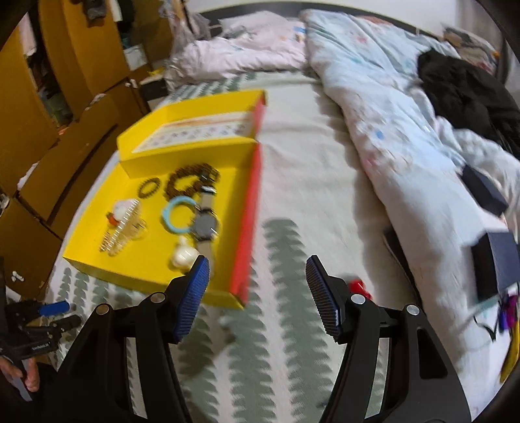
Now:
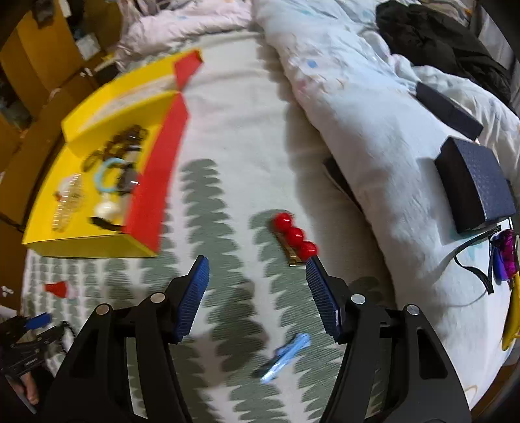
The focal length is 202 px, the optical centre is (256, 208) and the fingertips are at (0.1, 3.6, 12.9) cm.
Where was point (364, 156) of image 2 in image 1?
[423, 240]
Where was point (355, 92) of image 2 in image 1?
[419, 175]
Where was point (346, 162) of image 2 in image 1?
[408, 241]
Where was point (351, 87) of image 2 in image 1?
[415, 168]
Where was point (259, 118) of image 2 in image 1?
[331, 183]
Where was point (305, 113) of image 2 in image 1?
[373, 186]
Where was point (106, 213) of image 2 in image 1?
[187, 260]
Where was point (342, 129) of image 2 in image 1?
[409, 213]
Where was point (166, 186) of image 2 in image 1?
[251, 241]
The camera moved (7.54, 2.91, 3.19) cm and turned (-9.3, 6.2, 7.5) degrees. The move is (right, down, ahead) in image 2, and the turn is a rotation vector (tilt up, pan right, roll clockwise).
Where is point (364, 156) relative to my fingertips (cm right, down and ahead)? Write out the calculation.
Match in image 1: (423, 240)
Lens distortion: too large to triangulate
Estimated depth ≈ 15.4 cm
Right of the camera ≈ 9.4 cm
Down from the camera ≈ -4.5 cm
Offset = (right, down, depth) − fingertips = (9.4, -4.5, 15.4) − (0.1, 3.6, 12.9) = (9.3, -8.1, 2.5) cm
Between the fingers? no
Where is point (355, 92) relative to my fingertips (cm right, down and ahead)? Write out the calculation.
Match in image 1: (419, 175)
Lens distortion: too large to triangulate
Estimated depth ≈ 18.7 cm
Right of the camera ≈ 11.6 cm
Down from the camera ≈ -13.6 cm
Offset = (right, down, depth) − fingertips = (11.6, -13.6, 18.7) − (0.1, 3.6, 12.9) = (11.5, -17.2, 5.8) cm
Between the fingers? no
